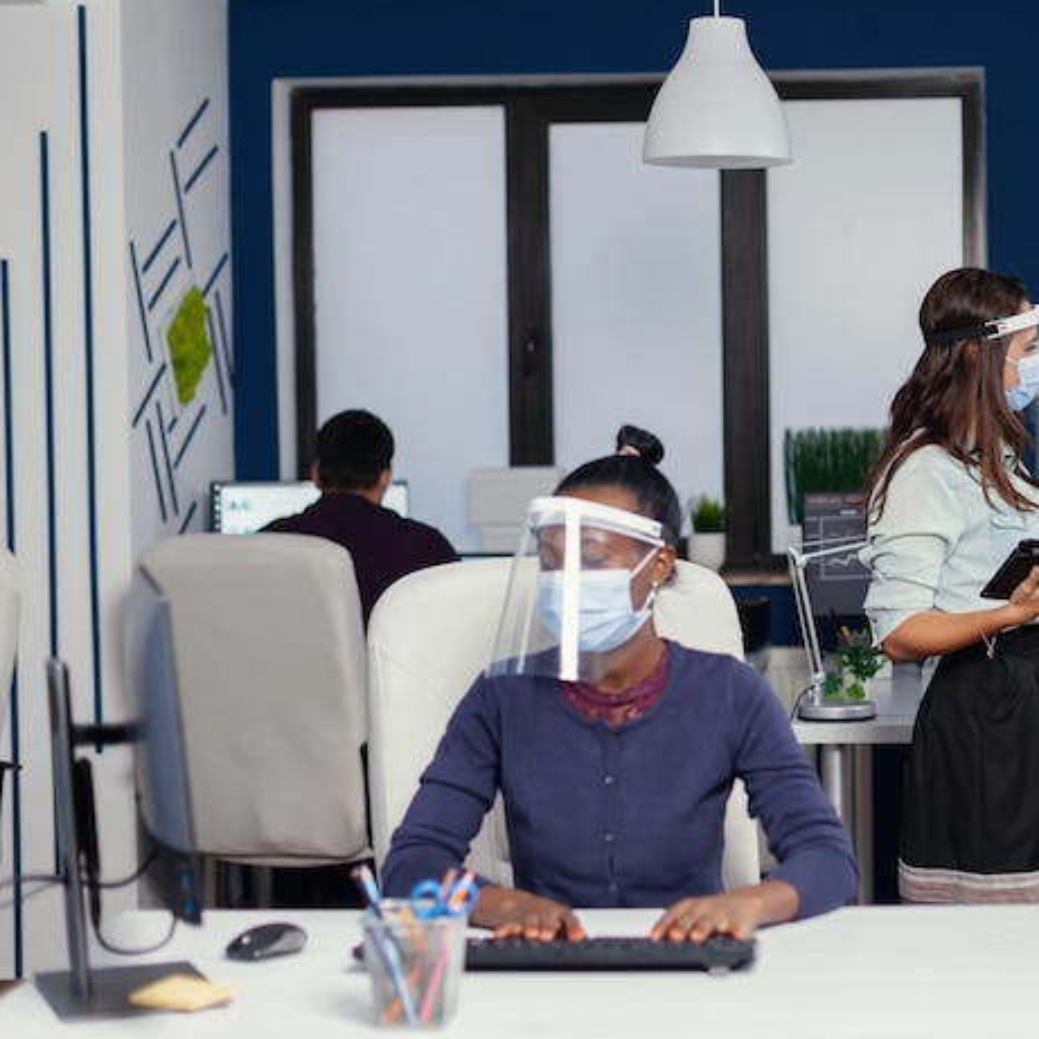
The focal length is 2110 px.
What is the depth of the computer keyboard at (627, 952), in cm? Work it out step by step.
Opposite edges: (466, 953), (756, 953)
Physical size ≈ 27.4 cm
Apparent size = 756 - 466 = 290 px
Depth = focal length × physical size / apparent size = 2110 × 27.4 / 290 = 199.4 cm
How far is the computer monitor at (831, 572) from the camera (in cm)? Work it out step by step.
Opposite edges: (831, 492), (833, 649)
Physical size ≈ 36.9 cm
Apparent size = √((833 - 831)² + (649 - 492)²) = 157 px
Depth = focal length × physical size / apparent size = 2110 × 36.9 / 157 = 495.9 cm
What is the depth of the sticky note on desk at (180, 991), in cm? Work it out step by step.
Opposite edges: (129, 994), (233, 993)
Physical size ≈ 9.4 cm
Apparent size = √((233 - 129)² + (994 - 993)²) = 104 px
Depth = focal length × physical size / apparent size = 2110 × 9.4 / 104 = 190.7 cm
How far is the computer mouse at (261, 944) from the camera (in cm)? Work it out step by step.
Opposite edges: (224, 950), (307, 934)
Physical size ≈ 8.3 cm
Apparent size = √((307 - 224)² + (950 - 934)²) = 85 px
Depth = focal length × physical size / apparent size = 2110 × 8.3 / 85 = 206.0 cm
